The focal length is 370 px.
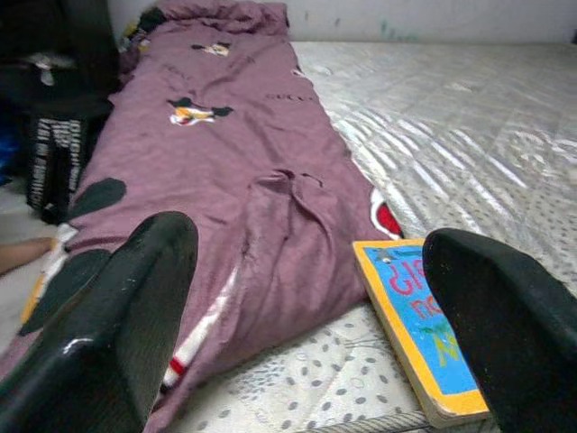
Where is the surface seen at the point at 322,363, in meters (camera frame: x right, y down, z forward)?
(0.027, 0.123, 0.301)

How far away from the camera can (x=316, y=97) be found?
2.655 ft

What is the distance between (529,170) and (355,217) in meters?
0.383

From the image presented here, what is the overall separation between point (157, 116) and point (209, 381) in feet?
1.792

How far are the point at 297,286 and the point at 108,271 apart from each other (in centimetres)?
24.6

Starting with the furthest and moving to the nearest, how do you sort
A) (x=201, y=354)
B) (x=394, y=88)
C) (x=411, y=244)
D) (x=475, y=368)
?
(x=394, y=88)
(x=411, y=244)
(x=201, y=354)
(x=475, y=368)

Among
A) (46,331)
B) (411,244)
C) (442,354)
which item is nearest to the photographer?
(46,331)

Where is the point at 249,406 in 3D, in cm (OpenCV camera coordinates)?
(-3.0, 14.2, 27.0)

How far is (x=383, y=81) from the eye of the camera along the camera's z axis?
3.231ft

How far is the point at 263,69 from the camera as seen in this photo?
92.1 cm

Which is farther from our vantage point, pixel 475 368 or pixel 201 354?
pixel 201 354

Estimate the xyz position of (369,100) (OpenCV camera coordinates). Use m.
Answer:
(0.187, -0.269, 0.859)

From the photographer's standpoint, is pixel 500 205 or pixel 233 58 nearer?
pixel 500 205

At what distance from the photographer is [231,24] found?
1195 mm

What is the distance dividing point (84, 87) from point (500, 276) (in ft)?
3.817

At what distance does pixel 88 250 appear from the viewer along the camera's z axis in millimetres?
389

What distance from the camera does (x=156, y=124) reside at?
65.7cm

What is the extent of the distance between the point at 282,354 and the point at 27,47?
1.031 meters

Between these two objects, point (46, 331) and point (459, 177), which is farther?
point (459, 177)

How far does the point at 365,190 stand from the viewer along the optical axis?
19.11 inches

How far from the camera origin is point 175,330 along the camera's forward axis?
0.089m

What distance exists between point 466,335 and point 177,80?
872mm

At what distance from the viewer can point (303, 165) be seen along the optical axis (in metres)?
0.538
